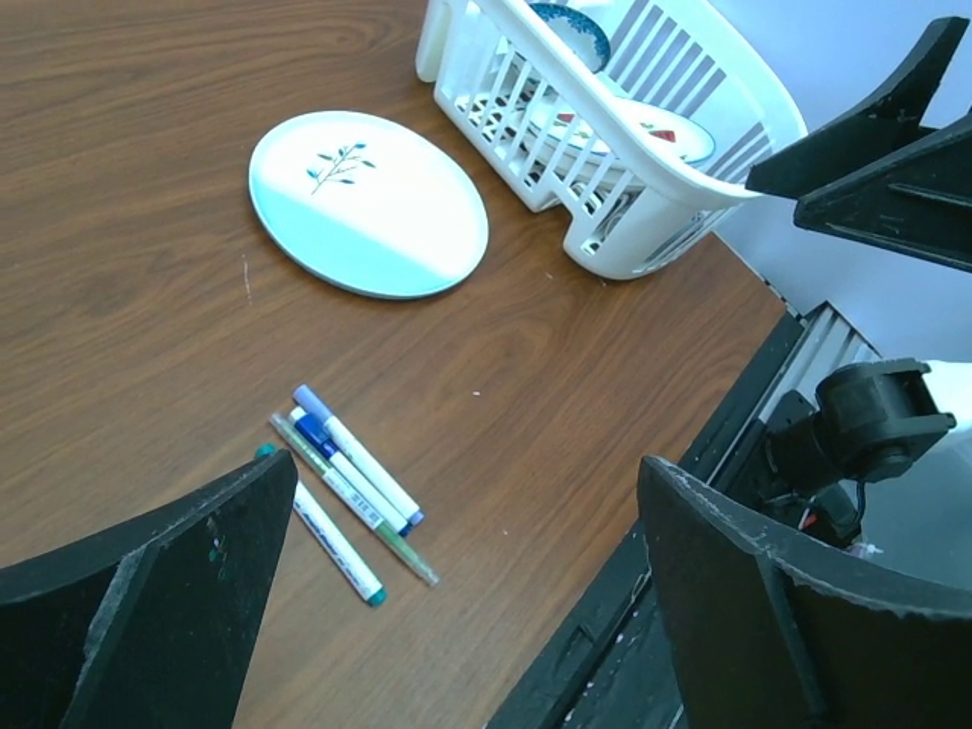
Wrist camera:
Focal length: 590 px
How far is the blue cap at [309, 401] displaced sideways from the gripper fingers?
It's 4.6 in left.

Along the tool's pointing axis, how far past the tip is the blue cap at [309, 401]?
Around 6.8 in to go.

